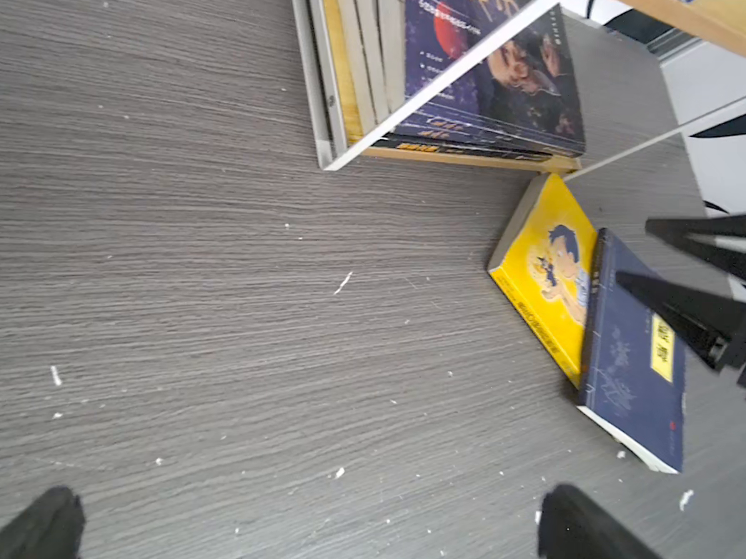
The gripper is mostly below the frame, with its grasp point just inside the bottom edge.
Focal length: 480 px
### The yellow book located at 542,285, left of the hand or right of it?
right

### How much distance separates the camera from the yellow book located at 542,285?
approximately 0.437 m

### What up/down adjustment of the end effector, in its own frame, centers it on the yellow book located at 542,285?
0.141 m down

